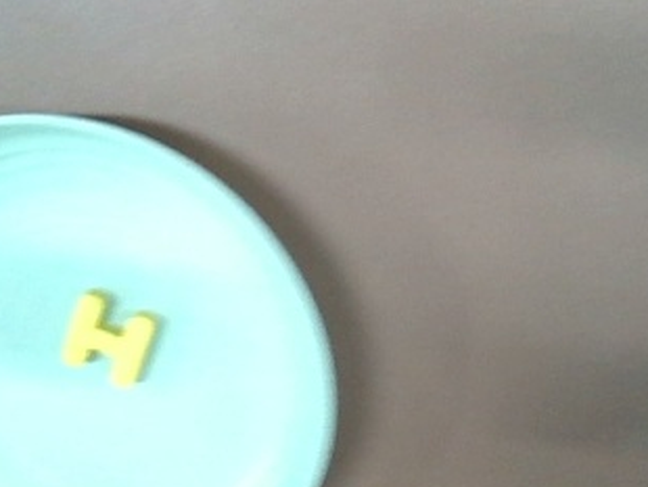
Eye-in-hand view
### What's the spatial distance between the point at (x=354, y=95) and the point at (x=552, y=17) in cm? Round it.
They're about 7 cm apart.

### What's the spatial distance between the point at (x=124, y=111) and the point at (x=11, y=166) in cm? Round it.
They're about 5 cm apart.

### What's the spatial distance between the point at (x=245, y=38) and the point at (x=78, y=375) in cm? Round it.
They're about 15 cm apart.

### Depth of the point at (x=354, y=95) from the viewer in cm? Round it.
The camera is 28 cm from the point at (x=354, y=95).

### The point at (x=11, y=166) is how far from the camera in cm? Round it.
29 cm.

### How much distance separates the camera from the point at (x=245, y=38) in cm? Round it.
It's about 28 cm away.

